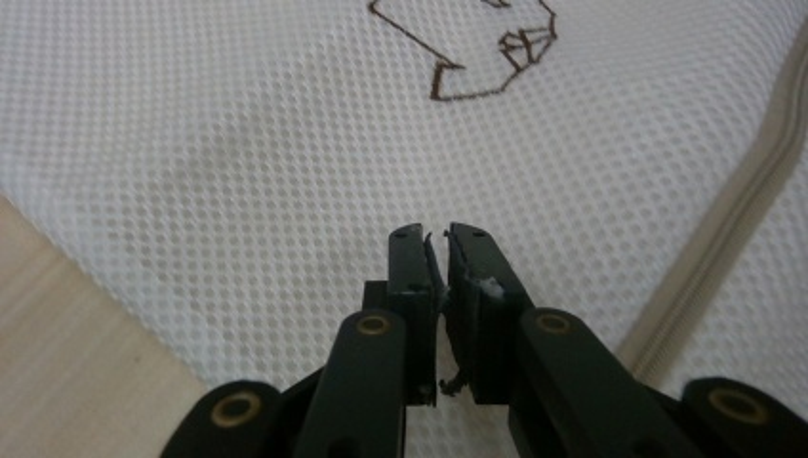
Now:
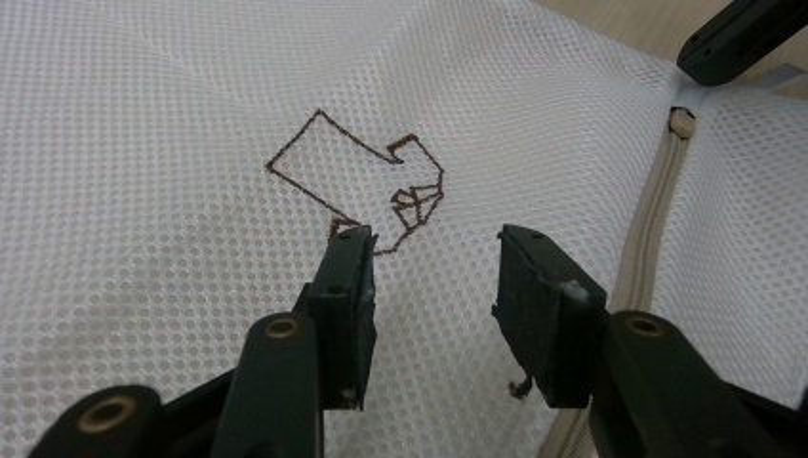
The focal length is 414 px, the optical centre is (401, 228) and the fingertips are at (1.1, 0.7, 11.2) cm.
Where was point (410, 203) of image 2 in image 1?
[520, 45]
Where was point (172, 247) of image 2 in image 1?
[282, 84]
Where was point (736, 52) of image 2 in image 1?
out of view
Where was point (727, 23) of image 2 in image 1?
out of view
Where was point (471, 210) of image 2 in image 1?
[589, 51]
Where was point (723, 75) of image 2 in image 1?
out of view
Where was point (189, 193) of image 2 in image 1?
[295, 32]
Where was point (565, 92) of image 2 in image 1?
out of view
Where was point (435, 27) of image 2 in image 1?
out of view
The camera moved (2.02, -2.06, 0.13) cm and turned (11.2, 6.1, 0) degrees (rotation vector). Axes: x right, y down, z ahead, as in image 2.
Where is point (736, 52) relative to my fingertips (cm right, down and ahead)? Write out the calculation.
In image 1: out of view, so can't triangulate
Depth by eye ≈ 17.8 cm
Right of the camera ≈ 14.6 cm
Down from the camera ≈ -7.6 cm
Offset = (right, down, depth) − fingertips = (14.6, -7.6, 17.8) − (1.1, 0.7, 11.2) = (13.5, -8.3, 6.6) cm
Between the fingers? no
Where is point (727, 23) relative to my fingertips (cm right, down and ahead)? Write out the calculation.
In image 1: out of view, so can't triangulate
Depth by eye ≈ 17.7 cm
Right of the camera ≈ 14.1 cm
Down from the camera ≈ -8.8 cm
Offset = (right, down, depth) − fingertips = (14.1, -8.8, 17.7) − (1.1, 0.7, 11.2) = (13.0, -9.5, 6.5) cm
Between the fingers? no
